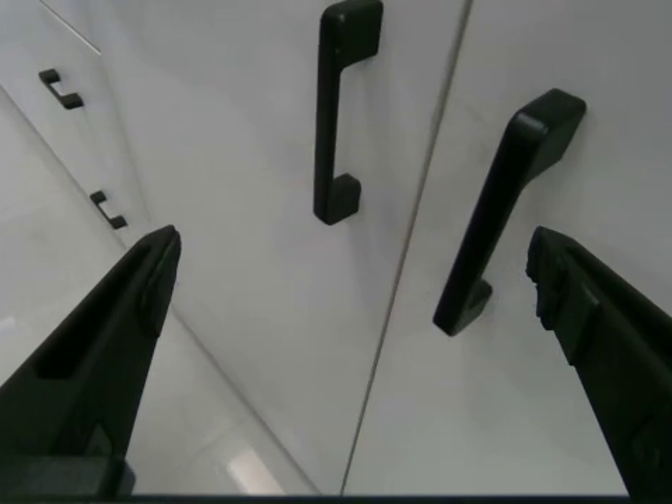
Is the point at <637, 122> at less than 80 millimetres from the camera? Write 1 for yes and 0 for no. 0
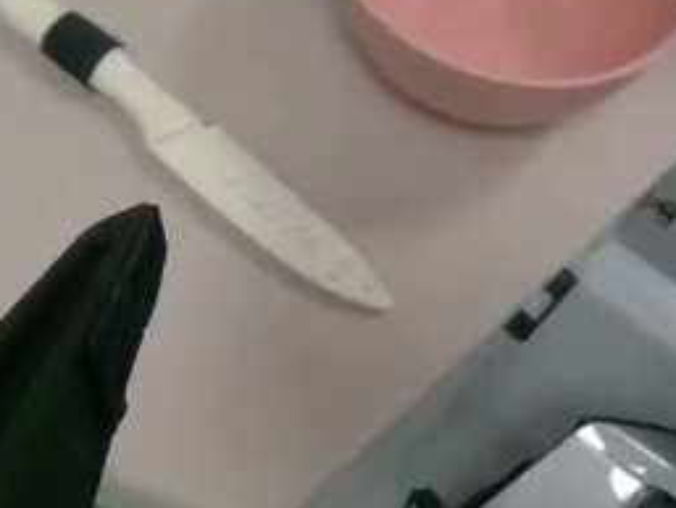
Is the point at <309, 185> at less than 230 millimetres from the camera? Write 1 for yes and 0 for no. 0
